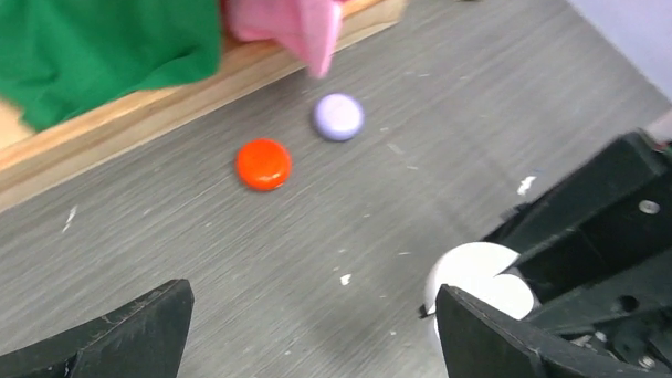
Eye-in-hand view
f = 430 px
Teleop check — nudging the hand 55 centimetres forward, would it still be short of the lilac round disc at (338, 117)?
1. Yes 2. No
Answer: 2
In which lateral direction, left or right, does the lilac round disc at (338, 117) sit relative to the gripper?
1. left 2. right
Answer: 2
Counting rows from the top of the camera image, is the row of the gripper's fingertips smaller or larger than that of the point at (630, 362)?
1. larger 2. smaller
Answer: 2
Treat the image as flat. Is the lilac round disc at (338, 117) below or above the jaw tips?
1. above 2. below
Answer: 1
